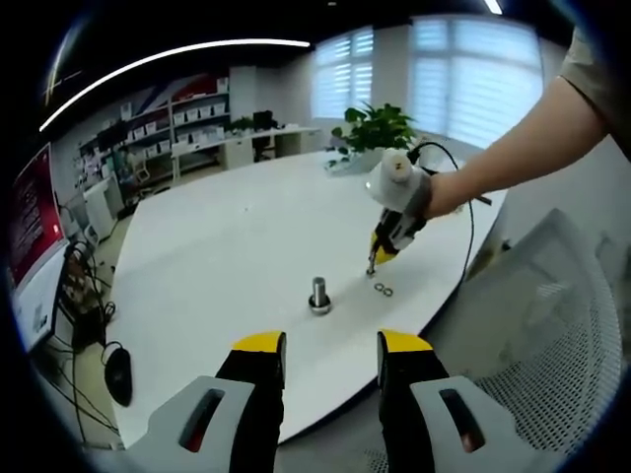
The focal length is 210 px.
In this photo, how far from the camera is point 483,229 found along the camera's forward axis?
582mm

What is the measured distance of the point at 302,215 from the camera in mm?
609

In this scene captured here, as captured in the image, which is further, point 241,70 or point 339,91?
point 241,70

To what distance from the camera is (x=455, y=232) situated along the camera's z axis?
0.552 meters

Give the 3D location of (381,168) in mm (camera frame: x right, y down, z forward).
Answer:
(65, -91, 246)

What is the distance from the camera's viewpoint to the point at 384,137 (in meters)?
0.894

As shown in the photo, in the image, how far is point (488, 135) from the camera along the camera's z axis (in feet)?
5.182

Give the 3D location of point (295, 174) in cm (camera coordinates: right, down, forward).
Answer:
(-15.9, -31.0, 94.6)

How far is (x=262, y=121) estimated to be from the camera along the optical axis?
10.498 ft

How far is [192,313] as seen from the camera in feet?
1.012

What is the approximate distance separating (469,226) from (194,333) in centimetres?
79.8

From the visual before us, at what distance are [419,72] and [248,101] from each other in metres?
4.078

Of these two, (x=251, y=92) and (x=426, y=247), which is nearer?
(x=426, y=247)

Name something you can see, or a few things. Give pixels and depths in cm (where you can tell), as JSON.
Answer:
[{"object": "white table", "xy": [227, 246], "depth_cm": 47.7}, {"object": "short threaded steel stud", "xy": [318, 295], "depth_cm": 31.4}, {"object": "potted plant", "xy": [375, 128], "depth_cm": 85.1}, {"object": "grey mesh chair", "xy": [552, 325]}]

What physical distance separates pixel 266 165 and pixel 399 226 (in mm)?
1018

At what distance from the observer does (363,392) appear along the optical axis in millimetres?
231

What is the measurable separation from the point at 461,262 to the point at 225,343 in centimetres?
52.9

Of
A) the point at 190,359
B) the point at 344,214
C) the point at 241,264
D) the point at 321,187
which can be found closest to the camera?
the point at 190,359
